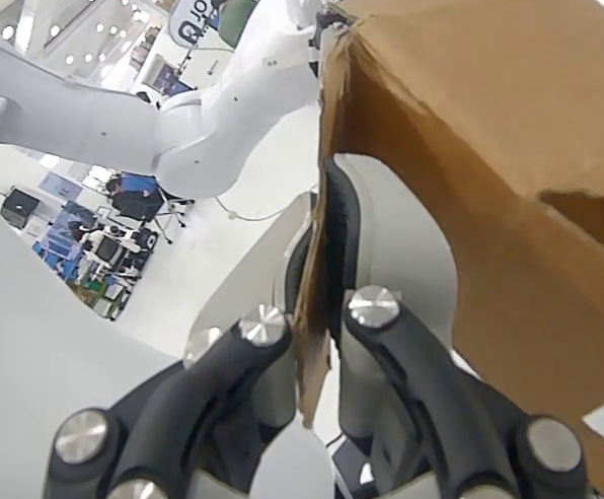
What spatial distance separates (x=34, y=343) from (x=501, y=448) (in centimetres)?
35.7

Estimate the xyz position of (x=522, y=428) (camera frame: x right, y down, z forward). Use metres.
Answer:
(0.032, 0.025, 0.072)

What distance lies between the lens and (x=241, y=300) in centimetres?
9.5

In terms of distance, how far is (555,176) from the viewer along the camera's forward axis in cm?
11.0

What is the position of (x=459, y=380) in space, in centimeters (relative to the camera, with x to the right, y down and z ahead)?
(2.4, 1.9, 7.4)

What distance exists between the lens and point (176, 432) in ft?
0.235

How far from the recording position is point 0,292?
338 mm

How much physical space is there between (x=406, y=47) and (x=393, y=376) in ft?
0.305

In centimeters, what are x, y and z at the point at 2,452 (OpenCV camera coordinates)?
(-18.8, 12.9, 31.8)

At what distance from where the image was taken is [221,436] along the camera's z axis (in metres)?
0.079

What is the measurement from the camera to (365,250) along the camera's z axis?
0.314 feet

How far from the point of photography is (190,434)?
72 millimetres

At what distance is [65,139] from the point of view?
1.663 ft

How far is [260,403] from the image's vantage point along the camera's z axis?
0.085 metres

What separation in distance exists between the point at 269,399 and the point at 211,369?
1.3cm

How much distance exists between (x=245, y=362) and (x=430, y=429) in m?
0.029

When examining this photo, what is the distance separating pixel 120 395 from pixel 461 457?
0.370 metres

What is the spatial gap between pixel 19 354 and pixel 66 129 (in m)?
0.259
